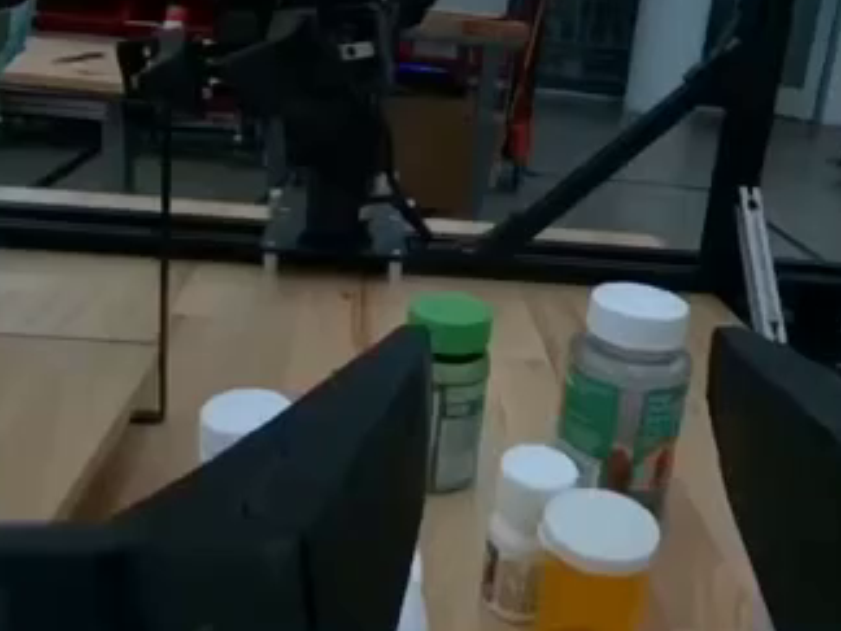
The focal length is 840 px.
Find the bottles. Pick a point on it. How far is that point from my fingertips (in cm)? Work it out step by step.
Where the fingertips would meet: pixel (587, 373), depth ≈ 11.0 cm
Bottles: pixel (621, 388), depth ≈ 38.9 cm
Forward = object depth - fingertip depth = 38.9 - 11.0 = 27.9 cm
Right of the fingertips ≈ 4.2 cm
Down from the fingertips ≈ 5.6 cm
Straight-line distance = √(forward² + right² + down²) = √(27.9² + 4.2² + 5.6²) = 28.8 cm
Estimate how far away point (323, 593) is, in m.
0.061
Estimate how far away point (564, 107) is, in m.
4.653
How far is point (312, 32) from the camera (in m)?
0.529
